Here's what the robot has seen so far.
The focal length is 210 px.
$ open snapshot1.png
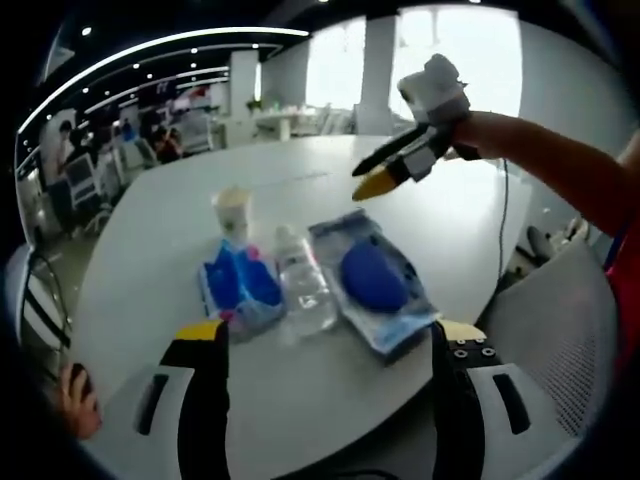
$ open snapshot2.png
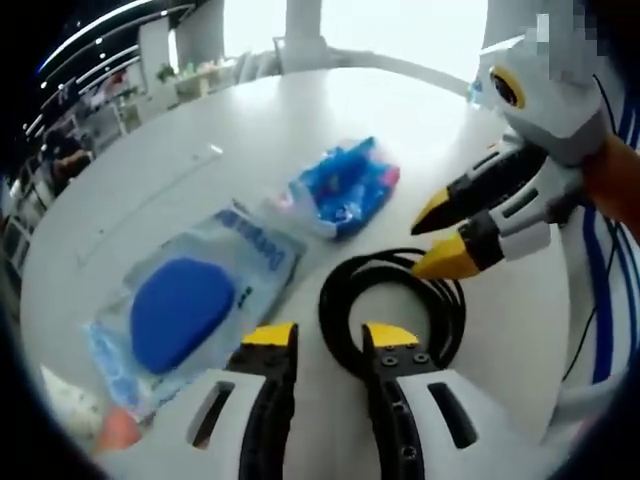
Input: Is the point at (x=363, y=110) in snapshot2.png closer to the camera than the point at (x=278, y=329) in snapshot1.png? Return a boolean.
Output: False
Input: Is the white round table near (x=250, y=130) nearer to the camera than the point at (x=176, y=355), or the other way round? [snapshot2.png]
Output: The point at (x=176, y=355)
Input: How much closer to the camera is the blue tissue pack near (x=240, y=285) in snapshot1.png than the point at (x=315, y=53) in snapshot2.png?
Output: 74.4 centimetres
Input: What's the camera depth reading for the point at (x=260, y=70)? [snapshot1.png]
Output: 424.4 centimetres
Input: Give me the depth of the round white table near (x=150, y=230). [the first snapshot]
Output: 36.1 centimetres
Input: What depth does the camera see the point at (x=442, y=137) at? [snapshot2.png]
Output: 37.8 centimetres
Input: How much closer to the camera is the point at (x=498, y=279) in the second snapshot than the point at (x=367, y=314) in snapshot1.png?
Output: 7.7 centimetres
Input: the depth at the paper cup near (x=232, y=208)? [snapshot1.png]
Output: 30.4 centimetres
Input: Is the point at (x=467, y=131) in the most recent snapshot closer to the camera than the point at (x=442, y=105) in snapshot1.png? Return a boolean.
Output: False
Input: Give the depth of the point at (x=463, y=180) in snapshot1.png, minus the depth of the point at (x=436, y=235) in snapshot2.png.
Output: 58.9 centimetres
